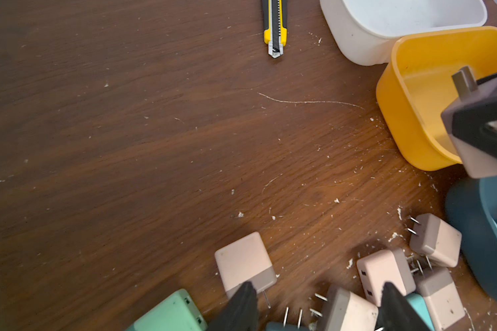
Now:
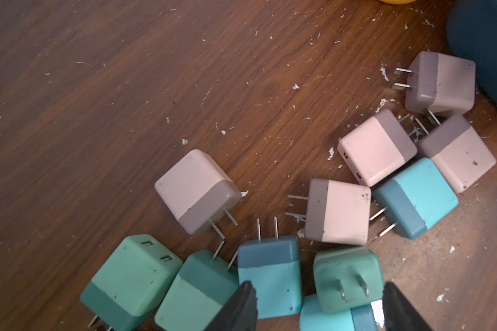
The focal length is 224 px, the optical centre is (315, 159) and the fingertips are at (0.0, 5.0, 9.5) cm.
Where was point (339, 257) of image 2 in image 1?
out of view
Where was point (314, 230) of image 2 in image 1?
out of view
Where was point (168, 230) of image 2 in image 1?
[202, 289]
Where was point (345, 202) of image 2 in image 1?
[359, 315]
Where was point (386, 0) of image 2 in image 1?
[412, 163]
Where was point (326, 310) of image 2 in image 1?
out of view
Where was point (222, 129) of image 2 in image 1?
[273, 214]
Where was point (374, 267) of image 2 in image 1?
out of view
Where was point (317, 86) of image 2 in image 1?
[352, 206]
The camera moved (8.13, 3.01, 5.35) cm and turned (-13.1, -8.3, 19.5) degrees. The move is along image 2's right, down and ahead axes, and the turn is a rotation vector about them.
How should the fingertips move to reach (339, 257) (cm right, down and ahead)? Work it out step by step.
Same point in image 1: out of view, so can't triangulate
Depth by eye ≈ 14.2 cm
Right of the camera ≈ 1.5 cm
Down from the camera ≈ 5.8 cm
Offset = (right, down, depth) − fingertips = (1.5, 5.8, 14.2) − (0.0, 5.0, 9.5) = (1.5, 0.8, 4.7) cm
Is that point where the fingertips would close? no
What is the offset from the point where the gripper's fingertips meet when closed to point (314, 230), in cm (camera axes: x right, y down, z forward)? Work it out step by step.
Same point in image 1: out of view, so can't triangulate
Depth by eye ≈ 15.4 cm
Right of the camera ≈ -0.1 cm
Down from the camera ≈ 4.6 cm
Offset = (right, down, depth) − fingertips = (-0.1, 4.6, 15.4) − (0.0, 5.0, 9.5) = (-0.1, -0.4, 5.9) cm
Is that point where the fingertips would close? no
